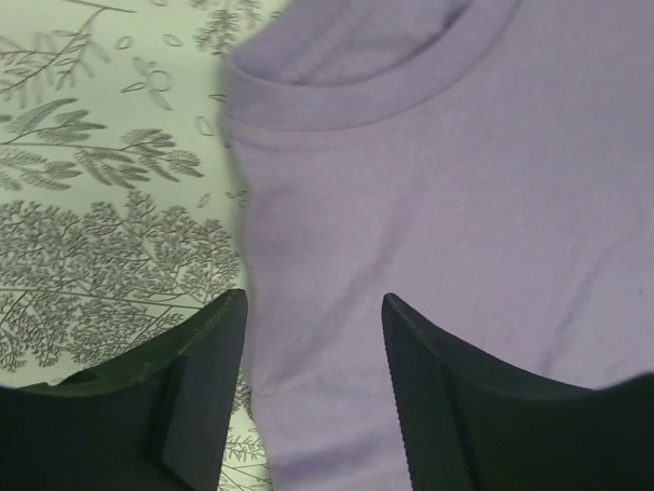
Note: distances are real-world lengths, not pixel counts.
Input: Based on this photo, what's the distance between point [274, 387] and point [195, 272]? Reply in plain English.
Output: Straight-line distance, point [274, 387] to point [195, 272]: 79 mm.
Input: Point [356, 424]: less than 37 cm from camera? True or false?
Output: true
